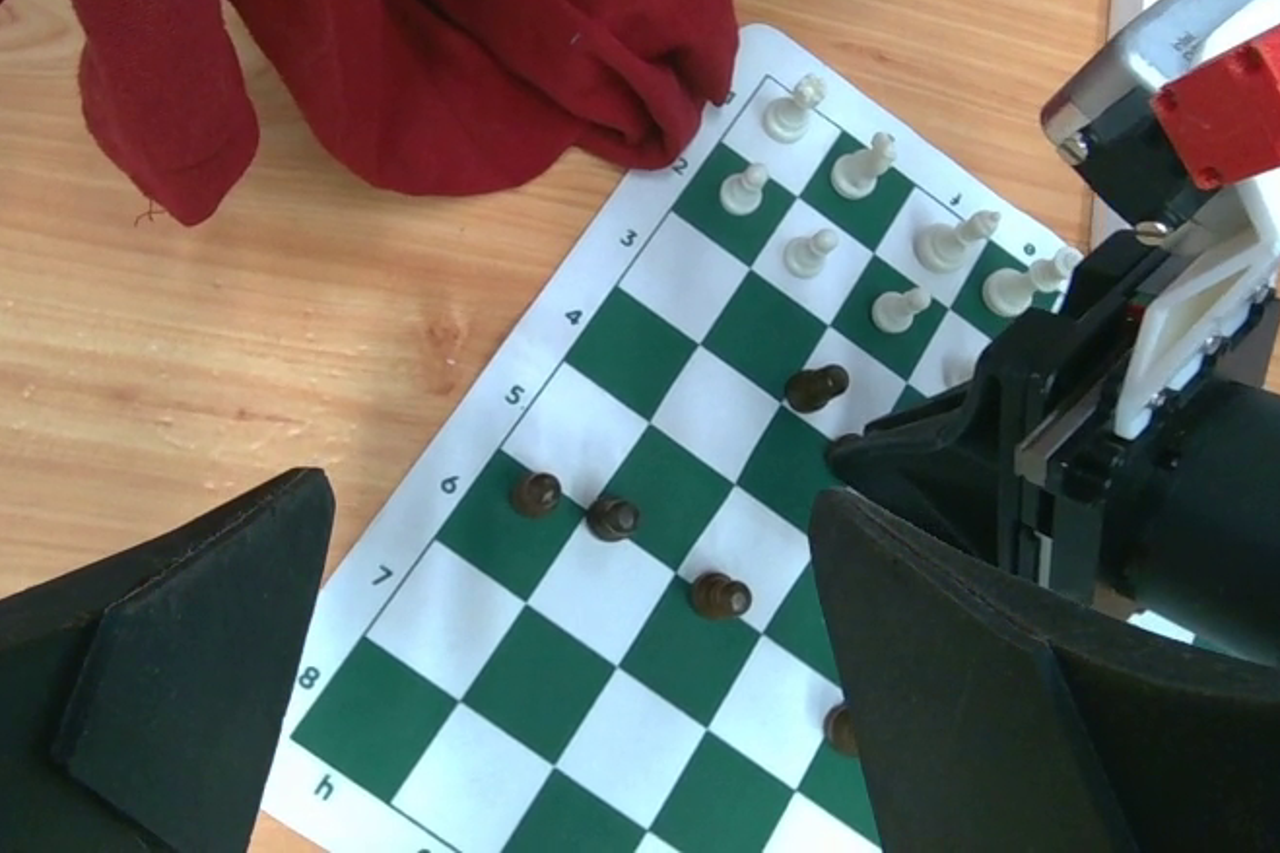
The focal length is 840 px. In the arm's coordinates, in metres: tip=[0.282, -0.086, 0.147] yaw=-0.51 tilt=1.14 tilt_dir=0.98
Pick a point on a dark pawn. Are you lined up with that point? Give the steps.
Dark pawn: at (535, 494)
Going straight down, the gripper lands at: (493, 550)
Offset right in the picture: about 0.010 m
Offset up in the picture: about 0.016 m
Picture right, in the arm's axes = (cos(yaw), sin(yaw)) = (cos(-0.51), sin(-0.51)) = (0.873, -0.488)
Picture up, in the arm's axes = (-sin(yaw), cos(yaw)) = (0.488, 0.873)
Move = offset right * picture right + offset up * picture up = 0.010 * (0.873, -0.488) + 0.016 * (0.488, 0.873) = (0.017, 0.009) m
New position = tip + move = (0.282, -0.086) + (0.017, 0.009) = (0.299, -0.077) m
Length of the move = sqrt(0.017^2 + 0.009^2) = 0.019 m
Lined up (within 0.02 m)? 0.019 < 0.02, so yes
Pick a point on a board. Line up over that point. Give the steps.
Board: at (529, 712)
Going straight down, the gripper lands at: (493, 550)
Offset right in the picture: about 0.014 m
Offset up in the picture: about -0.050 m
Picture right, in the arm's axes = (cos(yaw), sin(yaw)) = (cos(-0.51), sin(-0.51)) = (0.873, -0.488)
Picture up, in the arm's axes = (-sin(yaw), cos(yaw)) = (0.488, 0.873)
Move = offset right * picture right + offset up * picture up = 0.014 * (0.873, -0.488) + (-0.050) * (0.488, 0.873) = (-0.012, -0.050) m
New position = tip + move = (0.282, -0.086) + (-0.012, -0.050) = (0.270, -0.136) m
Length of the move = sqrt((-0.012)^2 + (-0.050)^2) = 0.051 m
Lined up before moving (within 0.02 m)? 0.051 >= 0.02, so no
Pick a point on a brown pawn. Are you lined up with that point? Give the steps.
Brown pawn: at (814, 385)
Going straight down, the gripper lands at: (493, 550)
Offset right in the picture: about 0.110 m
Offset up in the picture: about 0.060 m
Picture right, in the arm's axes = (cos(yaw), sin(yaw)) = (cos(-0.51), sin(-0.51)) = (0.873, -0.488)
Picture up, in the arm's axes = (-sin(yaw), cos(yaw)) = (0.488, 0.873)
Move = offset right * picture right + offset up * picture up = 0.110 * (0.873, -0.488) + 0.060 * (0.488, 0.873) = (0.125, -0.001) m
New position = tip + move = (0.282, -0.086) + (0.125, -0.001) = (0.407, -0.087) m
Length of the move = sqrt(0.125^2 + (-0.001)^2) = 0.125 m
Lined up (within 0.02 m)? 0.125 >= 0.02, so no
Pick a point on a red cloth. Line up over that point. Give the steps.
Red cloth: at (478, 45)
Going straight down, the gripper lands at: (493, 550)
Offset right in the picture: about -0.016 m
Offset up in the picture: about 0.173 m
Picture right, in the arm's axes = (cos(yaw), sin(yaw)) = (cos(-0.51), sin(-0.51)) = (0.873, -0.488)
Picture up, in the arm's axes = (-sin(yaw), cos(yaw)) = (0.488, 0.873)
Move = offset right * picture right + offset up * picture up = -0.016 * (0.873, -0.488) + 0.173 * (0.488, 0.873) = (0.070, 0.159) m
New position = tip + move = (0.282, -0.086) + (0.070, 0.159) = (0.352, 0.073) m
Length of the move = sqrt(0.070^2 + 0.159^2) = 0.174 m
Lined up before moving (within 0.02 m)? 0.174 >= 0.02, so no
